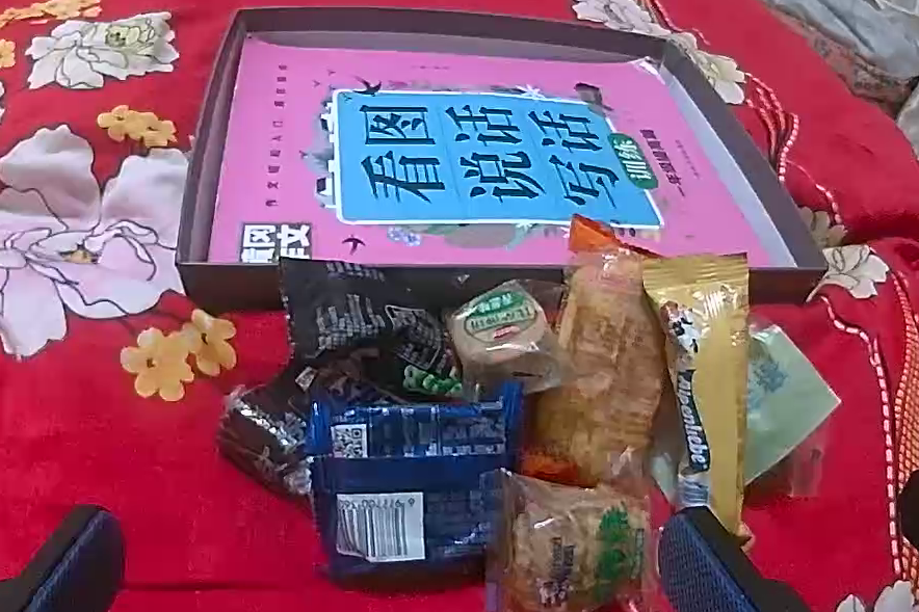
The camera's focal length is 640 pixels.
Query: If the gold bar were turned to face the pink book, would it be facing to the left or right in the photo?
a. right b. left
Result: b.
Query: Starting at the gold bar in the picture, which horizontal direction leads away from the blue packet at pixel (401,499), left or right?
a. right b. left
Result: a.
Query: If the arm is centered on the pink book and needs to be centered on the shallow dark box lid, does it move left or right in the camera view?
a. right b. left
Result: b.
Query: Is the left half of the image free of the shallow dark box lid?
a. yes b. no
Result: b.
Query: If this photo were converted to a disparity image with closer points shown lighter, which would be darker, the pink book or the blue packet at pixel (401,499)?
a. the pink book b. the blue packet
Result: a.
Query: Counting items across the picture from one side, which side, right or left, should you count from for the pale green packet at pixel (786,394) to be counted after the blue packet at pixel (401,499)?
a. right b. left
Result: b.
